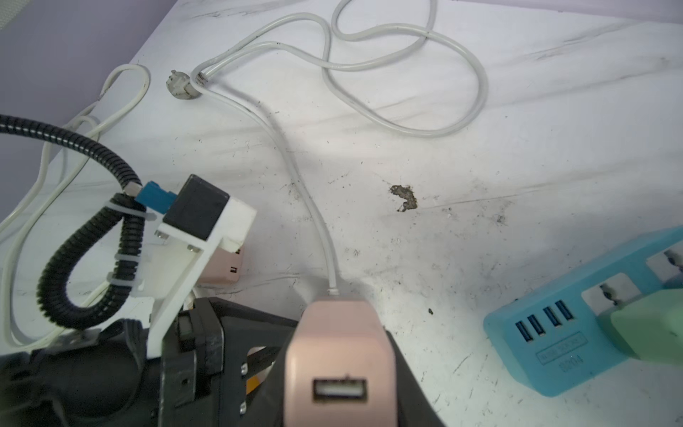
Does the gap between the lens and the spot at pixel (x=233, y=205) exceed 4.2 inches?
yes

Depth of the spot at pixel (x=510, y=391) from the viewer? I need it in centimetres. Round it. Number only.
18

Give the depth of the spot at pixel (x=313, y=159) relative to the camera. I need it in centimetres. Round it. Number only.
29

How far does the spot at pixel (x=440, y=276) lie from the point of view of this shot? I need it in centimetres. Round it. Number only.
22

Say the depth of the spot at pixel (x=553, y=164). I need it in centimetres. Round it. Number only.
23

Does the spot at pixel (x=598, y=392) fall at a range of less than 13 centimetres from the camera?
no

